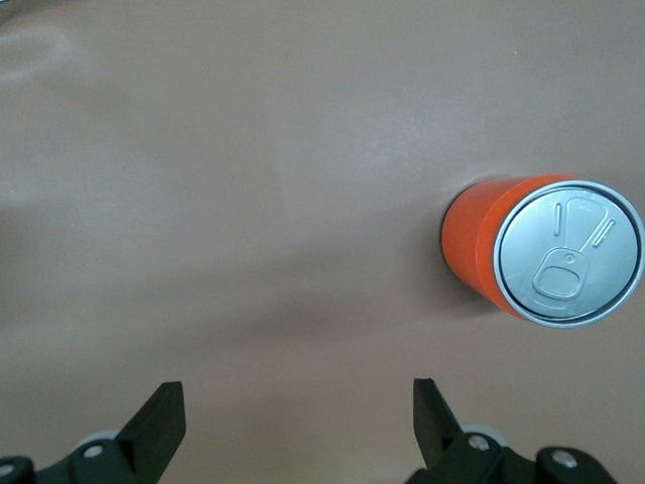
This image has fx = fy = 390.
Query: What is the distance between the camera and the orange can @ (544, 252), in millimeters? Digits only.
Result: 427
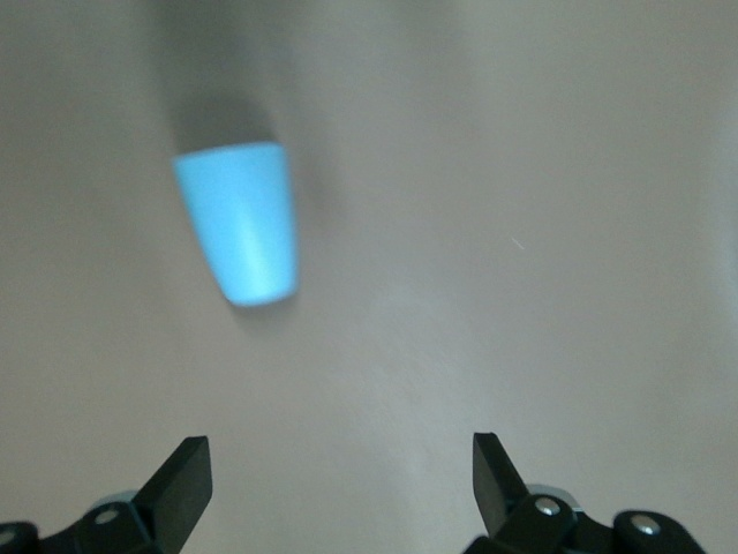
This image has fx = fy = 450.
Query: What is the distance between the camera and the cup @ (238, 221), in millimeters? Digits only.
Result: 291
